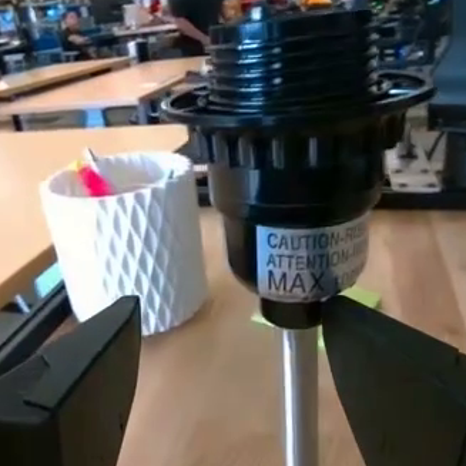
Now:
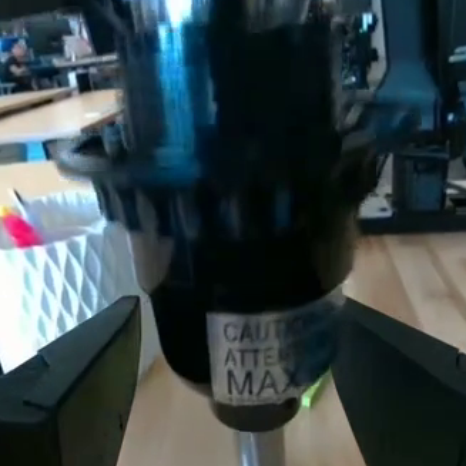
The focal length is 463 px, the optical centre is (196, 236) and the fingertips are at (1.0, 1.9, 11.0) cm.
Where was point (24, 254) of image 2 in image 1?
[98, 202]
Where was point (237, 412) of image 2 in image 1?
[275, 307]
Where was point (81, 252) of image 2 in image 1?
[146, 204]
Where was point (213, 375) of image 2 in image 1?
[258, 275]
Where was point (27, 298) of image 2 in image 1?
[98, 242]
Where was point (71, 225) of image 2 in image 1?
[136, 182]
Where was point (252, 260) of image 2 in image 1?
[287, 187]
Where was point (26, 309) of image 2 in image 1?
[96, 252]
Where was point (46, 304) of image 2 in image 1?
[113, 247]
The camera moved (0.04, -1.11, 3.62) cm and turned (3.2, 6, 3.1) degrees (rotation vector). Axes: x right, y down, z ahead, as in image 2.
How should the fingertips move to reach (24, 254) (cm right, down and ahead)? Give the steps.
Match in image 1: (98, 202)
Lens distortion: small
Without the rotation = (98, 202) rotated by (-3.2, -6, -3.1) degrees = (45, 234)
Disparity in x = 45 - 24 = 21 px
Pixels from centre = 45 - 196 = -151 px
Depth = (focal length × move right - pixels from centre × move ahead) / disparity = (463 × 0.04 - (-151) × 3.62) / 21 = (18.52 - (-546.62)) / 21 = 565.14 / 21 = 26.9 cm
Right of the camera = (x - centre x) × depth / focal length = (24 - 196) × 26.9 / 463 = -10.0 cm
Down from the camera = (y - centre y) × depth / focal length = (254 - 236) × 26.9 / 463 = 1.0 cm
From the fingertips = (right, down, depth) - fingertips = (-10.0, 1.0, 26.9) - (1.0, 1.9, 11.0) = (-11.0, -0.9, 15.9) cm
Between the fingers? no
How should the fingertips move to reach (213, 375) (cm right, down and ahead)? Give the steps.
Match in image 1: (258, 275)
Lens distortion: small
Without the rotation = (258, 275) rotated by (-3.2, -6, -3.1) degrees = (212, 299)
Disparity in y = 299 - 375 = -76 px
Pixels from centre = 299 - 236 = 63 px
Depth = (focal length × move down - pixels from centre × move ahead) / disparity = (463 × (-1.11) - 63 × 3.62) / (-76) = (-513.93 - 228.06) / (-76) = -741.99 / (-76) = 9.8 cm
Right of the camera = (x - centre x) × depth / focal length = (213 - 196) × 9.8 / 463 = 0.4 cm
Down from the camera = (y - centre y) × depth / focal length = (375 - 236) × 9.8 / 463 = 2.9 cm
From the fingertips = (right, down, depth) - fingertips = (0.4, 2.9, 9.8) - (1.0, 1.9, 11.0) = (-0.6, 1.0, -1.2) cm
Between the fingers? yes
